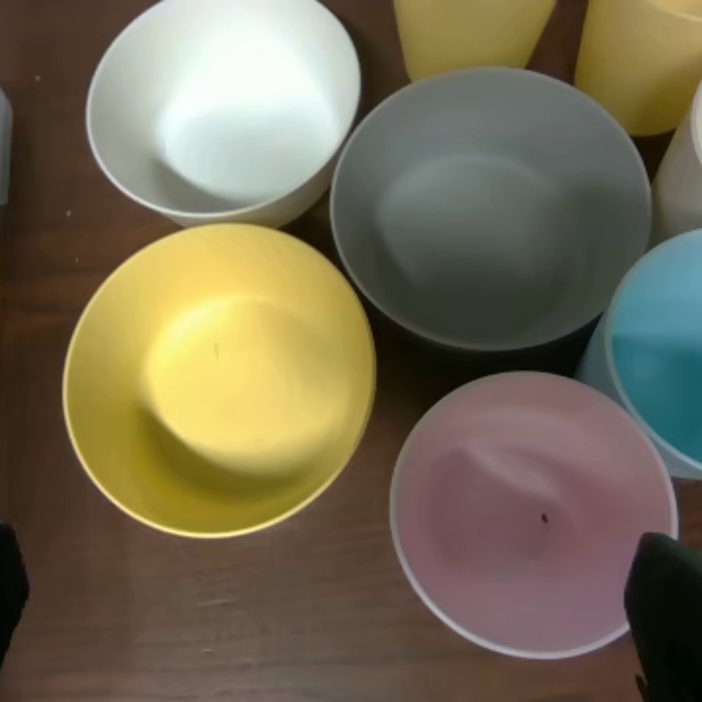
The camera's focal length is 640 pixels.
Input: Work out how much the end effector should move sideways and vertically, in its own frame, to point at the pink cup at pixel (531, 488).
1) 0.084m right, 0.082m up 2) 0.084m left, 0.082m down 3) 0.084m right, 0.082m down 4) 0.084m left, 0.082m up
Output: 3
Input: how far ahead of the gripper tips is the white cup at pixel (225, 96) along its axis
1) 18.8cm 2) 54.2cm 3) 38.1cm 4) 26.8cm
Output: 4
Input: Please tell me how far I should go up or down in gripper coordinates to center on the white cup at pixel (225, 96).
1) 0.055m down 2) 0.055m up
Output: 2
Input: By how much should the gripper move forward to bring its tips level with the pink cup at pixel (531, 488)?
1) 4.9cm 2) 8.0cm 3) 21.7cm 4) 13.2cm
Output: 4
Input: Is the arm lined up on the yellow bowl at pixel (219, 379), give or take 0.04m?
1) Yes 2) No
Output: 2
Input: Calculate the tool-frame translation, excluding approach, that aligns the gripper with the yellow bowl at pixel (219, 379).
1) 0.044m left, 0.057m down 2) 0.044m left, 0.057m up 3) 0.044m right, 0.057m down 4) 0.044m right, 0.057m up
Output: 1
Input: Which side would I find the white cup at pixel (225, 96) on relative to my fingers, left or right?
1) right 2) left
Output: 2
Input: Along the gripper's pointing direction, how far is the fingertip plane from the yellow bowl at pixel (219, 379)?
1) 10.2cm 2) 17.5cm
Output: 2
